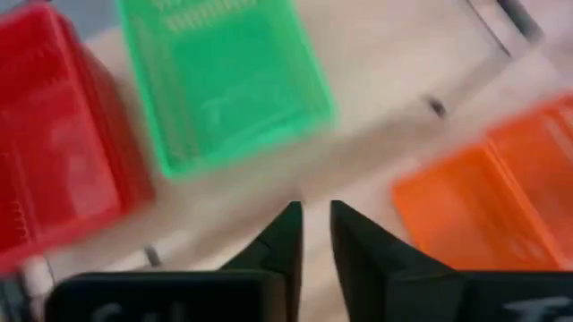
Q: Looking at the image, is the red basket at [74, 179] situated on the gripper's left or right?
(a) right (b) left
A: (b) left
Q: Looking at the image, is the green basket at [235, 95] situated on the gripper's left or right?
(a) right (b) left
A: (b) left
Q: Find how much the green basket at [235, 95] is above or below the end effector axis, per the wrist camera.
A: Up: 8 mm.
Q: Would a 430 mm advance of the TCP along its approach vector fall short of the red basket at [74, 179]?
(a) Yes (b) No
A: (b) No
